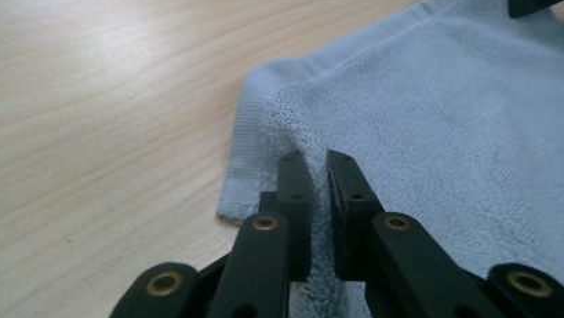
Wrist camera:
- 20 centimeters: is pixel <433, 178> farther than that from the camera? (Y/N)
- N
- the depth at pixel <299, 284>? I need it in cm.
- 8 centimeters
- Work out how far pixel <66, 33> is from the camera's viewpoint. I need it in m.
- 0.15 meters
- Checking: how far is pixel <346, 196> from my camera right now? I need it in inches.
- 3 inches
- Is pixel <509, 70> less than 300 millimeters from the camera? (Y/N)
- Y
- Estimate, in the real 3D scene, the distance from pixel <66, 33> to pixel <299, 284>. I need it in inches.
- 7 inches
